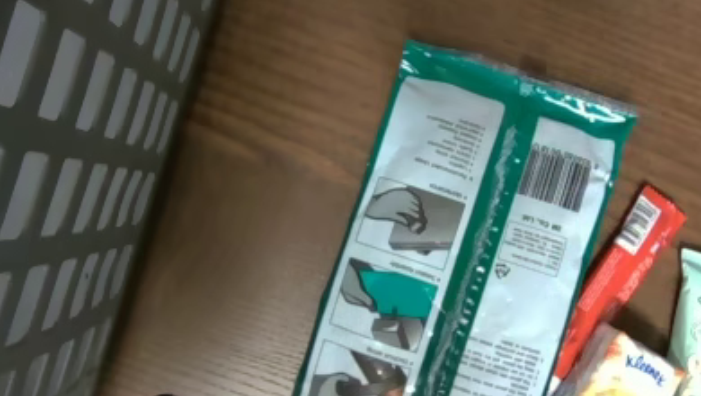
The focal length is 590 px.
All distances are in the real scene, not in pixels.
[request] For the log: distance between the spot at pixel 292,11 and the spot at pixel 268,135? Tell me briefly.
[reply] roughly 7.3 cm
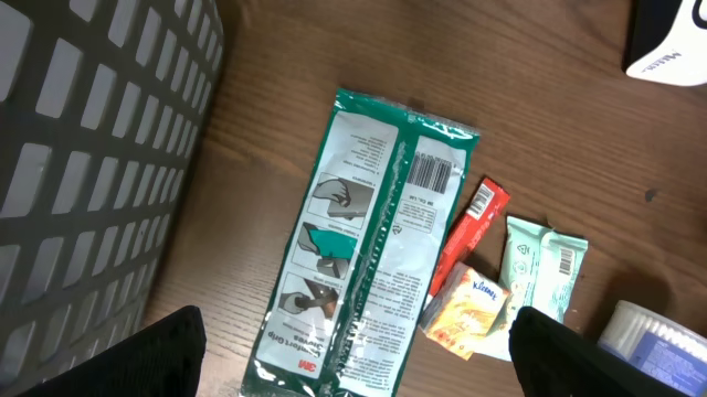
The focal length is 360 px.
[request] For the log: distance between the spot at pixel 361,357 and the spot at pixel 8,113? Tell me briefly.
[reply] roughly 29.4 cm
